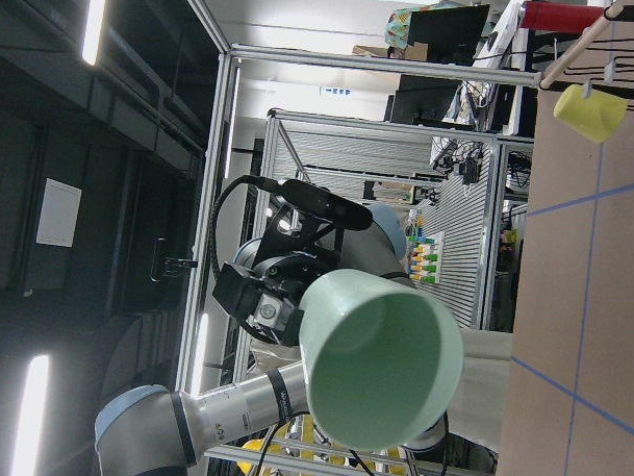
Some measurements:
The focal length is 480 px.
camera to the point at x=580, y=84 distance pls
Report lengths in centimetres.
approximately 77.7cm
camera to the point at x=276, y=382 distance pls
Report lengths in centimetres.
approximately 57.7cm
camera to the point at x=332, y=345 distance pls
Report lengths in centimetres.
approximately 28.6cm
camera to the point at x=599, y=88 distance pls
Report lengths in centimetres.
approximately 79.3cm
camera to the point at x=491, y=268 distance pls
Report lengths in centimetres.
approximately 191.9cm
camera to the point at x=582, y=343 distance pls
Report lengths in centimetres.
approximately 95.3cm
